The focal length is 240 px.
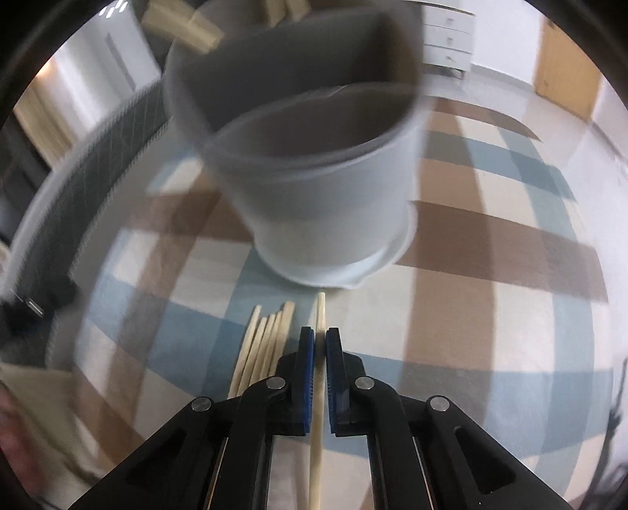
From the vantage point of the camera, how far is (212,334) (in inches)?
6.23

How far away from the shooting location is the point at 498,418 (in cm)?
10.0

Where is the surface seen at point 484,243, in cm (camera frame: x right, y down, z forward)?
(12.7, -2.3, 15.5)

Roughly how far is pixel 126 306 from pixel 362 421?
0.240 meters

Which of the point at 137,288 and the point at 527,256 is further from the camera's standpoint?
the point at 137,288

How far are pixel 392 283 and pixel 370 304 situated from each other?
0.021 metres

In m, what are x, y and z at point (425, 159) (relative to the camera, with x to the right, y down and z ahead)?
(0.103, -0.111, 0.204)

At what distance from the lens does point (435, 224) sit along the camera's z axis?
169mm

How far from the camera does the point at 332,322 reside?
5.89 inches

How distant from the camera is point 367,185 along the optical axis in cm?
8.0

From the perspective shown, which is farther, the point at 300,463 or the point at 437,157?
the point at 437,157

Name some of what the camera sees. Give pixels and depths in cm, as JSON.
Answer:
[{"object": "checked rug", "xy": [491, 283], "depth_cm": 14.1}, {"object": "white utensil holder", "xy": [326, 220], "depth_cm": 9.3}, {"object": "single wooden chopstick", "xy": [319, 392], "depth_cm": 12.4}]

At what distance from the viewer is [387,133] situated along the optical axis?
65 millimetres

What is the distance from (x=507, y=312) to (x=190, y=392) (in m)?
0.230

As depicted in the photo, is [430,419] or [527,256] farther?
[527,256]

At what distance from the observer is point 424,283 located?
5.93 inches

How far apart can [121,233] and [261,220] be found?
280 millimetres

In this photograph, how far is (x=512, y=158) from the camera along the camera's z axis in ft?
0.633
